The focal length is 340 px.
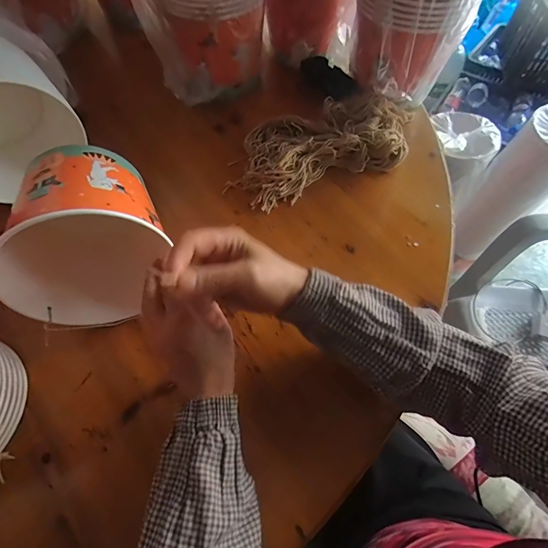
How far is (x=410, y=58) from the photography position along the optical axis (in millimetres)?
489

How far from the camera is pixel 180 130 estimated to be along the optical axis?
566 millimetres

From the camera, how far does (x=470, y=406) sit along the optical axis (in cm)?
30.7

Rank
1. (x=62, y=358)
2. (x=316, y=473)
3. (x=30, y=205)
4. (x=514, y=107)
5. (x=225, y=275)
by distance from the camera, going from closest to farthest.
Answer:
(x=225, y=275) < (x=30, y=205) < (x=316, y=473) < (x=62, y=358) < (x=514, y=107)

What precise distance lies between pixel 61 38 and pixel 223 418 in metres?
0.77

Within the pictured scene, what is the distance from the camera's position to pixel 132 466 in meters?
0.33

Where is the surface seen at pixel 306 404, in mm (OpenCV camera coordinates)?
(35, 143, 376)

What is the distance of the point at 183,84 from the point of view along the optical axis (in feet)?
1.92

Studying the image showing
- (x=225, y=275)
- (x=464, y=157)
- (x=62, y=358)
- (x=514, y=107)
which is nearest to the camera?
(x=225, y=275)

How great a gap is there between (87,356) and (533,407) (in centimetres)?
43.3

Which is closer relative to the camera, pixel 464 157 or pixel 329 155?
pixel 329 155

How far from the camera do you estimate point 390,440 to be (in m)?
0.51

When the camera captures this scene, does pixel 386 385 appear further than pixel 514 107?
No

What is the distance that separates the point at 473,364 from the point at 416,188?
281mm

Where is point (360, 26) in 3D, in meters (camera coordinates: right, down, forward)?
(0.129, -0.368, 0.506)

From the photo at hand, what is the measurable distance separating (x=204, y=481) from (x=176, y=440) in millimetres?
44

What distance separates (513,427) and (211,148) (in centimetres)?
51.5

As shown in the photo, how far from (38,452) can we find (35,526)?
0.06m

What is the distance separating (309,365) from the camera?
1.272ft

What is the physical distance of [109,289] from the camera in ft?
1.26

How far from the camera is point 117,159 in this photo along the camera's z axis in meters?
0.38

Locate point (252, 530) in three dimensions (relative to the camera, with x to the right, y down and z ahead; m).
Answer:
(-0.018, 0.208, 0.277)

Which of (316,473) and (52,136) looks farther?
(52,136)
